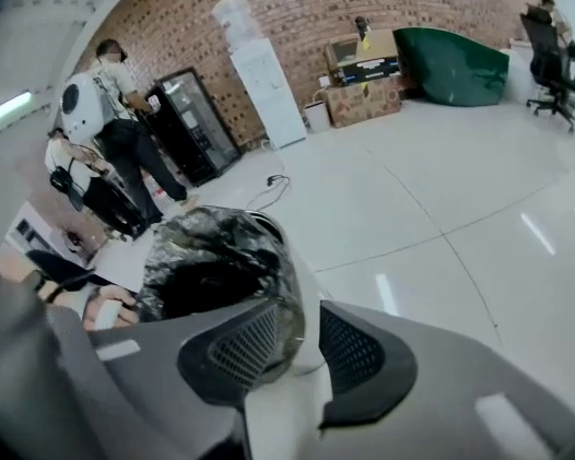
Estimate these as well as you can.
Is the surface at (436, 224) nearer than 200 millimetres to the camera or not? Return a boolean.
false
Is the surface at (341, 325) further back in the scene than the surface at (196, 98)? Return a boolean.
false
Which is the far one, the surface at (258, 119) or the surface at (306, 138)? Reply in plain English.
The surface at (258, 119) is further away.
Work out how far the surface at (229, 92) is from the camera's viewpoint. Reply in plain English.
Somewhere near 1315 millimetres.
Estimate how far the surface at (341, 325) lies from the surface at (436, 224) in the physical scene. Reply in plain English.
Looks like 532 millimetres.
Distance of the surface at (191, 105) from the lens? Reply in plain English.
The camera is 1196 millimetres from the surface at (191, 105).
